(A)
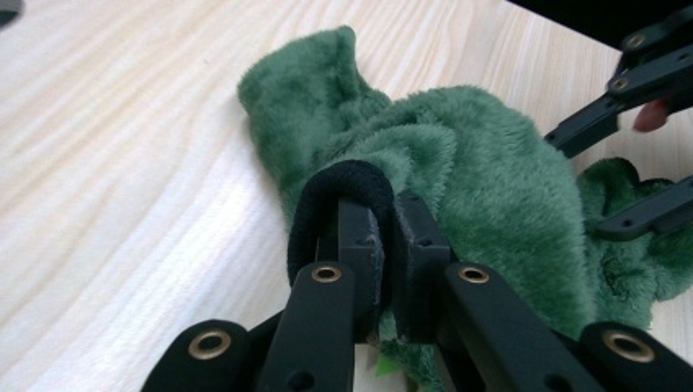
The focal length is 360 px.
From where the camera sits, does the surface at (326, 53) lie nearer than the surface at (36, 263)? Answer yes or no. No
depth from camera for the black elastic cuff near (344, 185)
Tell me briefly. It's roughly 0.099 m from the lens.
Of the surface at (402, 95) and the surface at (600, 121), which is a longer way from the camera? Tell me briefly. The surface at (402, 95) is the more distant one.
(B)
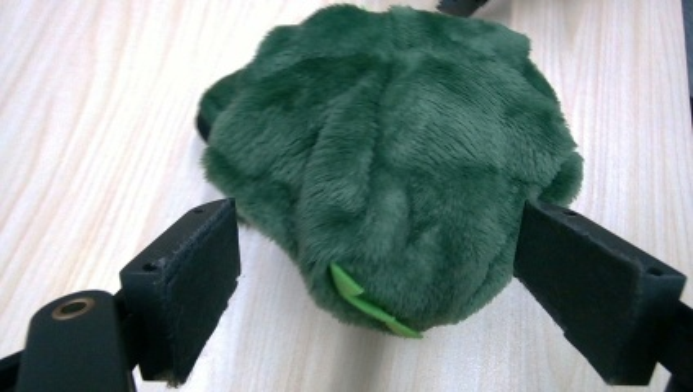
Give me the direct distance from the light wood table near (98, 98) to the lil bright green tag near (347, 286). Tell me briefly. Straight line: 0.202 m.
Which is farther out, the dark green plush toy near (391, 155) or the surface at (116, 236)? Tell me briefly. The surface at (116, 236), it's more distant.
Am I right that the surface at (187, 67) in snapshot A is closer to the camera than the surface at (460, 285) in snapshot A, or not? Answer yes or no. No
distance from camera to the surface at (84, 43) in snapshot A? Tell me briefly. 0.207 m, roughly.
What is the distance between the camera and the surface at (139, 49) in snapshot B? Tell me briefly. About 0.225 m from the camera.
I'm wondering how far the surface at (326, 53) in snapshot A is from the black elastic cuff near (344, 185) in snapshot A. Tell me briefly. My estimate is 0.123 m.
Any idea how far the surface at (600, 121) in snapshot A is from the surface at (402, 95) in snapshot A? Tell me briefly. That's roughly 0.110 m.
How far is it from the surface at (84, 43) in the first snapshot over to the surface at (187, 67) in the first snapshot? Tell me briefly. Around 0.060 m.
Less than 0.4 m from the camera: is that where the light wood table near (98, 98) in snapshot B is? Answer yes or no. Yes
